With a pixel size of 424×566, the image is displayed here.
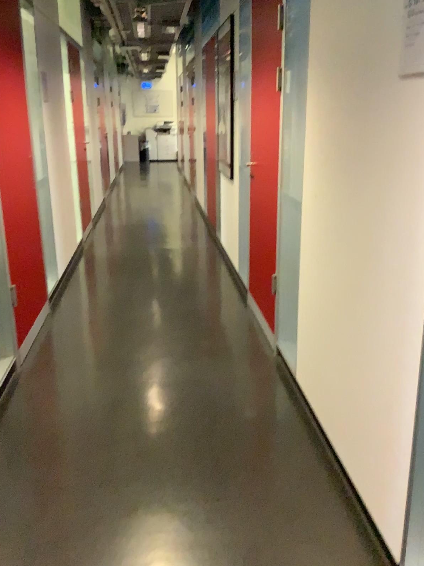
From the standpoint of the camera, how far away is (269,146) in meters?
3.70

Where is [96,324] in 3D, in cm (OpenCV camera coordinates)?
(-79, 28, 390)

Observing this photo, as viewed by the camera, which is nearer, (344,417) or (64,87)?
(344,417)

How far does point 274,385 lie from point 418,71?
6.15 feet

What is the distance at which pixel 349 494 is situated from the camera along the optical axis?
2.16 m

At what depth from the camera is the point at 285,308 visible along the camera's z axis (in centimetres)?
322

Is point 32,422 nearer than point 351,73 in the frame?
No

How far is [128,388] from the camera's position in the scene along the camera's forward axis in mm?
2991

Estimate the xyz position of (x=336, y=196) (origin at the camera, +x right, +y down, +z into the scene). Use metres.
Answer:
(0.49, -0.34, 2.23)

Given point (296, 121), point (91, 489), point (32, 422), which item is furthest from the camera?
point (296, 121)

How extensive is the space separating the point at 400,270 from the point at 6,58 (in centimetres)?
252

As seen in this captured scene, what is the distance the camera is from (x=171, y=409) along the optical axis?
2.77 metres

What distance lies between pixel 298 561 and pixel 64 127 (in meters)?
4.08

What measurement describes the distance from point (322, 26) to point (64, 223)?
3141 mm

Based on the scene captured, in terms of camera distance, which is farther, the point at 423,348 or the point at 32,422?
the point at 32,422

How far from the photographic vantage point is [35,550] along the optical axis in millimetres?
1903

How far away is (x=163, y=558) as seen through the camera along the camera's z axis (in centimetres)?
185

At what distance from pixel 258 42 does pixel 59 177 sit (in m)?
1.99

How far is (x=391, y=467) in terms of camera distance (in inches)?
68.8

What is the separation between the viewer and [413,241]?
1.55 m

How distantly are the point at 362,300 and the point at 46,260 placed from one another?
2.71 metres

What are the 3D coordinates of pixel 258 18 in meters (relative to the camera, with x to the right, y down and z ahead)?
(0.30, -1.69, 3.60)

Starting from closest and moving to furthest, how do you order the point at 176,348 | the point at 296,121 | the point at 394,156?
the point at 394,156
the point at 296,121
the point at 176,348
